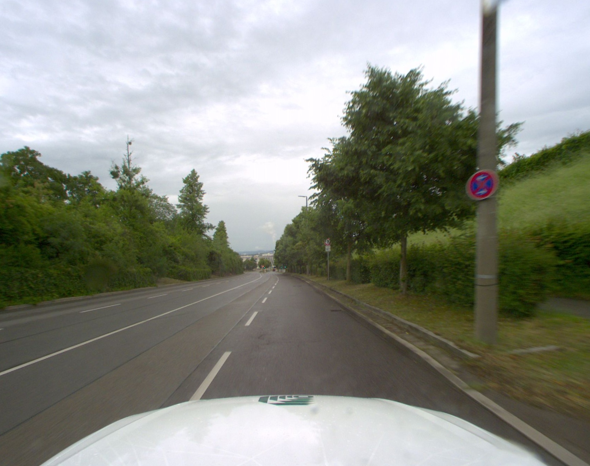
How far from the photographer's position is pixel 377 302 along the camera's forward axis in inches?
421

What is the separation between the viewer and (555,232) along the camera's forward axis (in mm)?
10006

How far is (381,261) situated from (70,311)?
1268 cm

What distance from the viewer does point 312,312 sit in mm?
11421

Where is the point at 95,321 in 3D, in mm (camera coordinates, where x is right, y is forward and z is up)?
(-6006, 9642, -2623)

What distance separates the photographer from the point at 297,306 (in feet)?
42.4

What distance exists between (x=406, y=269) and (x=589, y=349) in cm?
647

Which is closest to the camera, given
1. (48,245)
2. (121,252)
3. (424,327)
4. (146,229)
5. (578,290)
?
(424,327)

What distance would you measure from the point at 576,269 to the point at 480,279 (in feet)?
13.1

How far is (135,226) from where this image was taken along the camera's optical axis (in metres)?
32.3

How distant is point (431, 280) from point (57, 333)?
11052 mm

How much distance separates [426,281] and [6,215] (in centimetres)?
1783

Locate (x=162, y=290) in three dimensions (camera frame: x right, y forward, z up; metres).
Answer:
(-9.72, 23.92, -4.16)

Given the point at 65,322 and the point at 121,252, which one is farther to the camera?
the point at 121,252

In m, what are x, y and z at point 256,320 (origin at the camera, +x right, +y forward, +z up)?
(-1.15, 9.62, -2.55)

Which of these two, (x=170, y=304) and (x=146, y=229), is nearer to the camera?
(x=170, y=304)

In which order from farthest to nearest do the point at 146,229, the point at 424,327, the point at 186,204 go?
the point at 186,204
the point at 146,229
the point at 424,327

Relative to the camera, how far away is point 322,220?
19665 millimetres

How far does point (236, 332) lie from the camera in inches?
310

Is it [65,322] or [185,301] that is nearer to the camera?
[65,322]

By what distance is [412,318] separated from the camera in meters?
7.83

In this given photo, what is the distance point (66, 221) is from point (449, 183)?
715 inches

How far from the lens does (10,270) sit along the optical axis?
44.0 ft
